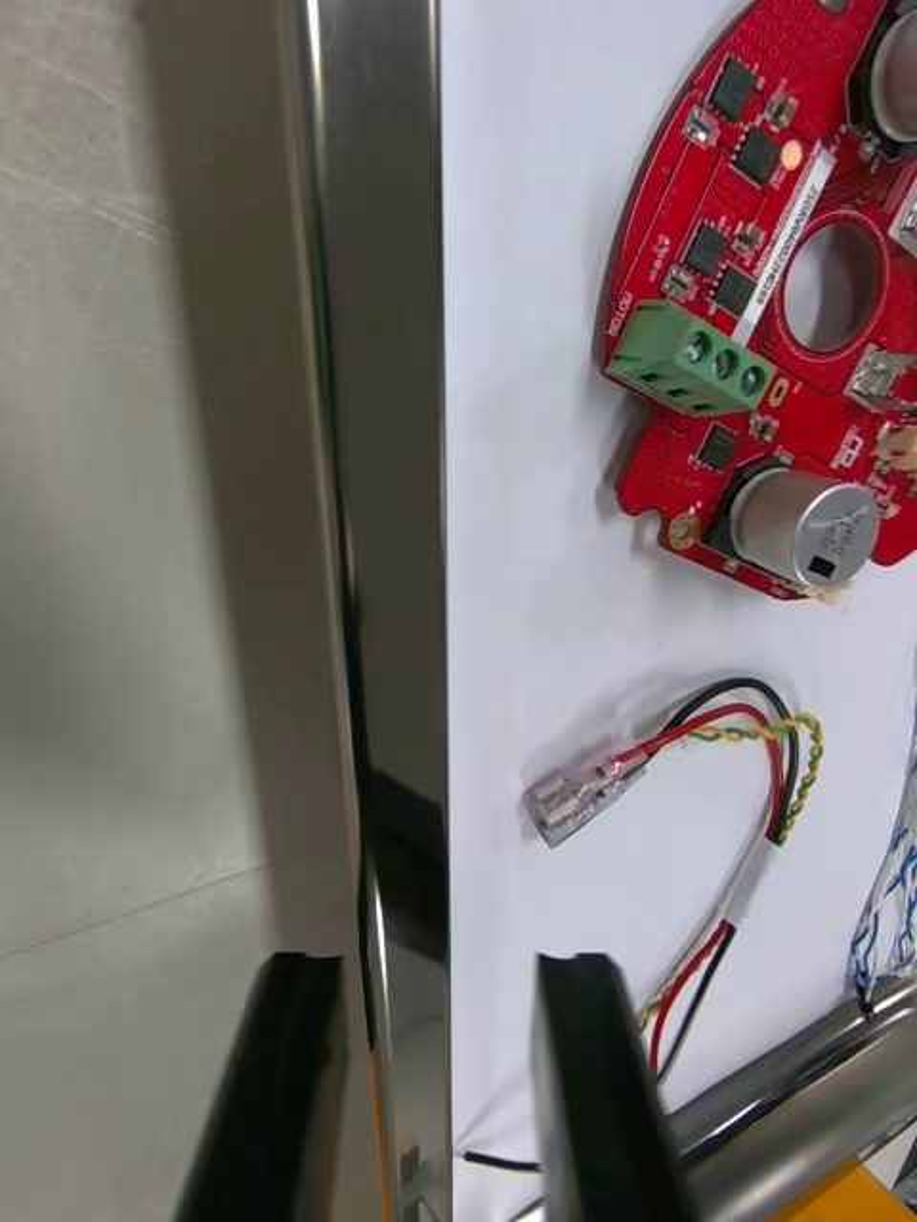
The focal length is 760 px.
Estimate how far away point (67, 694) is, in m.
0.094
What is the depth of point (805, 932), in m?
0.221
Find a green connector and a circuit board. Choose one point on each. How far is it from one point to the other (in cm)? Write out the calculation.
Green connector: at (669, 354), depth ≈ 10.0 cm
Circuit board: at (772, 138), depth ≈ 10.2 cm
Offset in the image plane ≈ 3.4 cm
Depth offset = 10.2 − 10.0 = 0.2 cm
Straight-line distance = √(offset in the image plane² + depth offset²) = √(3.4² + 0.2²) = 3.4 cm
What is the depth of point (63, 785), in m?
0.099
